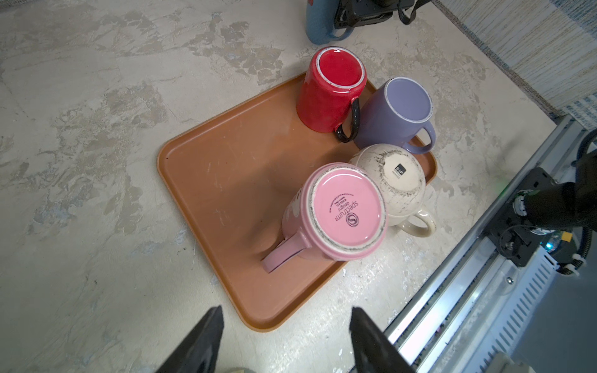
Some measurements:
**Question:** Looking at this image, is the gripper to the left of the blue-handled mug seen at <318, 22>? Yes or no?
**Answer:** Yes

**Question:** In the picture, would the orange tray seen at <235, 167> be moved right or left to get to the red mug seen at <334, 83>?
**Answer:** Right

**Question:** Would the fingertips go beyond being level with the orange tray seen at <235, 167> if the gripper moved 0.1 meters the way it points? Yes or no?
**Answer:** No

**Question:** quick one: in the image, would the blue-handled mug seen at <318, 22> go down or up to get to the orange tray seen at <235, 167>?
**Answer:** Down

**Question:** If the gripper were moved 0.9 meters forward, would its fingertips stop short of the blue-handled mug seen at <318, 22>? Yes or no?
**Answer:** No

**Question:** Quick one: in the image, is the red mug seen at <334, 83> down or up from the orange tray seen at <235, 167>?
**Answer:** Up

